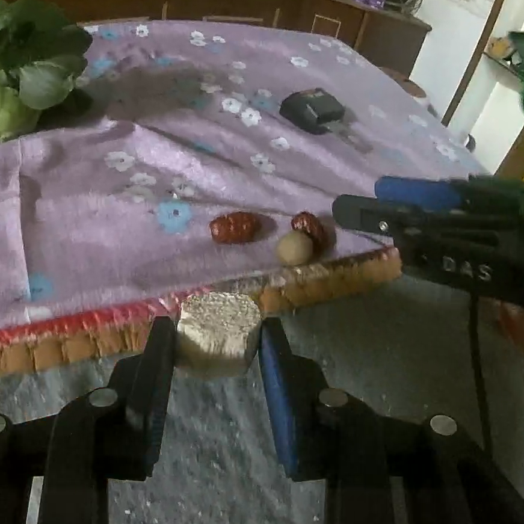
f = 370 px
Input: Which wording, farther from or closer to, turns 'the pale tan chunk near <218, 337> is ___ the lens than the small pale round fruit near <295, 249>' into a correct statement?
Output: closer to
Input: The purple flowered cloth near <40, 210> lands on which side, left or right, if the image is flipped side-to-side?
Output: right
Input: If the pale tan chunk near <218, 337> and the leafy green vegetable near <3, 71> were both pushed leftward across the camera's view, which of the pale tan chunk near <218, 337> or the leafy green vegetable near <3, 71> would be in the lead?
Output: the leafy green vegetable
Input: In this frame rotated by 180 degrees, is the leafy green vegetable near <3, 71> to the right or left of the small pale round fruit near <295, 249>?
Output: right
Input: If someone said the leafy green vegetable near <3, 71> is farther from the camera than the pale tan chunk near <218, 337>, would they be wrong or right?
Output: right
